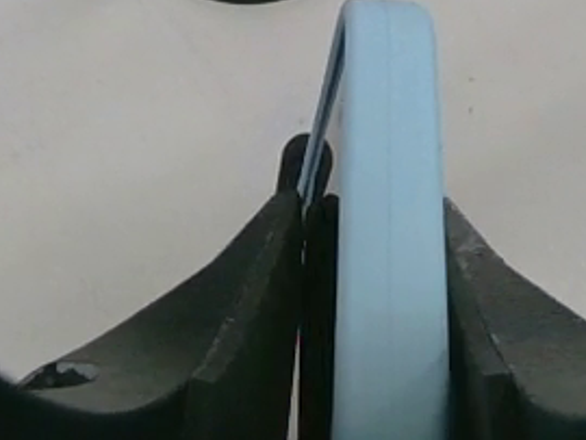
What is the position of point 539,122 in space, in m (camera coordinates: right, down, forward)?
(0.111, -0.044, 0.375)

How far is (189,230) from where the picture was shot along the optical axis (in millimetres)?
362

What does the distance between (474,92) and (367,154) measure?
291 millimetres

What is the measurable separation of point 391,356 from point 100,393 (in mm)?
37

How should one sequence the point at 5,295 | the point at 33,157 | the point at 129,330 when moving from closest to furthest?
1. the point at 129,330
2. the point at 5,295
3. the point at 33,157

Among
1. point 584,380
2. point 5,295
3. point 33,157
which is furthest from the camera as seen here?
point 33,157

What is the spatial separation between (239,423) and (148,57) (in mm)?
330

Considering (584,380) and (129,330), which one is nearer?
(584,380)

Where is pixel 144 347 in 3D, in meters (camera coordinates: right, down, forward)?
(-0.014, 0.012, 0.085)

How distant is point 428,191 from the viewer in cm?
10.5

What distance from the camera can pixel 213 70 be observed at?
1.284ft

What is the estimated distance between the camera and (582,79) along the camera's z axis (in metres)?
0.383

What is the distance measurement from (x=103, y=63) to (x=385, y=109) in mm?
308

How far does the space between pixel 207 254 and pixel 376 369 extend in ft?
0.875

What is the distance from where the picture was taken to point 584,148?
36.9 cm

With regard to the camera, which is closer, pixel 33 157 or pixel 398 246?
pixel 398 246

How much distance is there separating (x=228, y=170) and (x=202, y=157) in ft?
0.043

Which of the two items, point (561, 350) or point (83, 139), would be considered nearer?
point (561, 350)

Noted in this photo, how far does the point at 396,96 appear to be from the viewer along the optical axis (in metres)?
0.110

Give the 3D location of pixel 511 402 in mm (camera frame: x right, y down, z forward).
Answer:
(16, 13, 63)

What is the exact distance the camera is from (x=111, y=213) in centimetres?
36.6

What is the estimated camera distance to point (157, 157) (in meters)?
0.375

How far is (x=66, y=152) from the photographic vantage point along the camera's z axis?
1.240 feet
